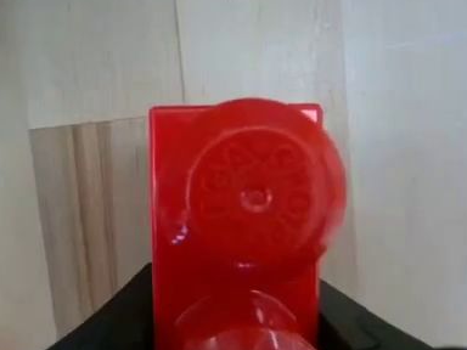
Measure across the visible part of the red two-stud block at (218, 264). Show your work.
True size ≈ 2.8 cm
Opposite edges: (154, 266), (317, 263)
Apparent size = √((317 − 154)² + (266 − 263)²) = 163 px
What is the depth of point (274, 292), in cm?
6.9
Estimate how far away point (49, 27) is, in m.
0.101
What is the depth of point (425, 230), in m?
0.109
